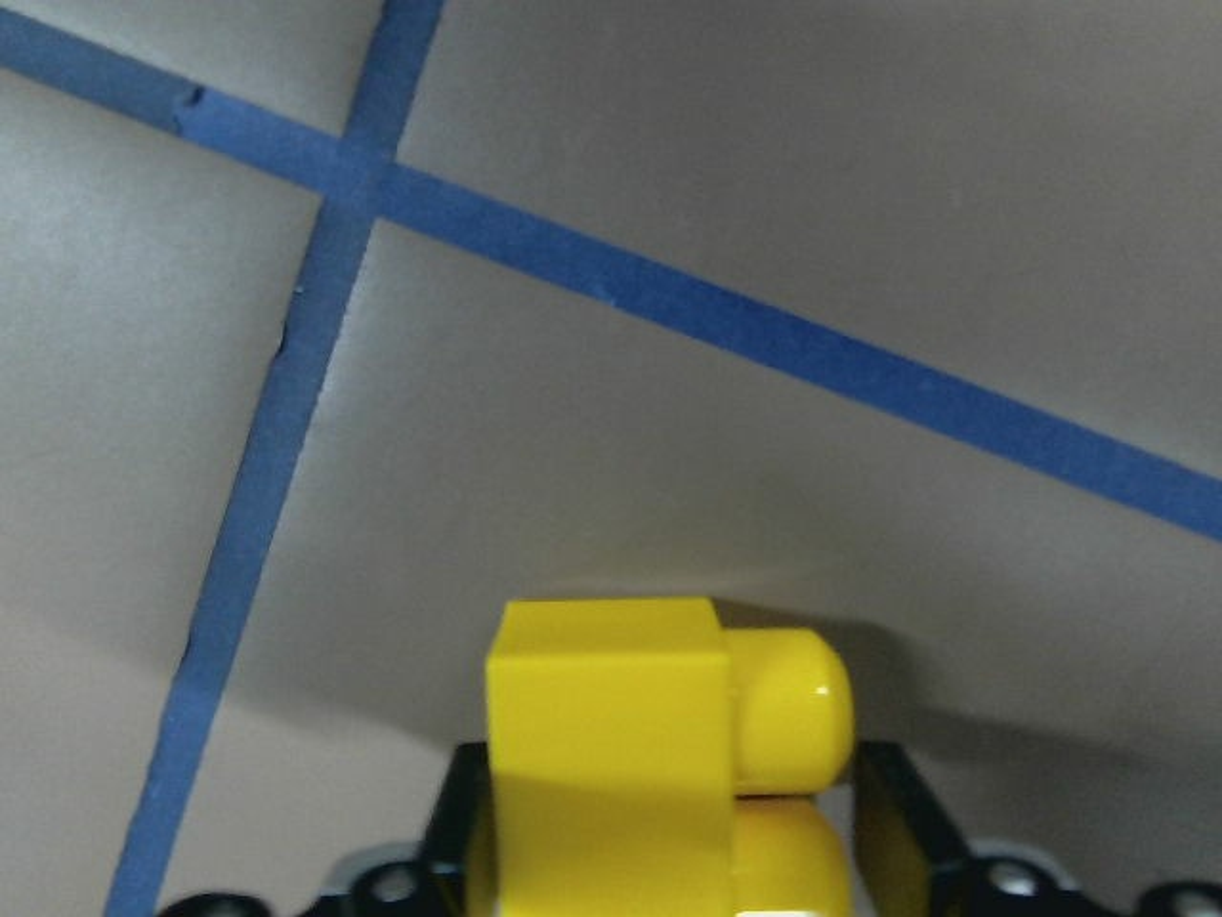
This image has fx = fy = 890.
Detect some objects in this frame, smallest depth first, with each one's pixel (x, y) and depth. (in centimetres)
- blue tape: [741, 325]; 15.5 cm
- blue tape: [81, 69]; 15.7 cm
- blue tape: [342, 228]; 15.8 cm

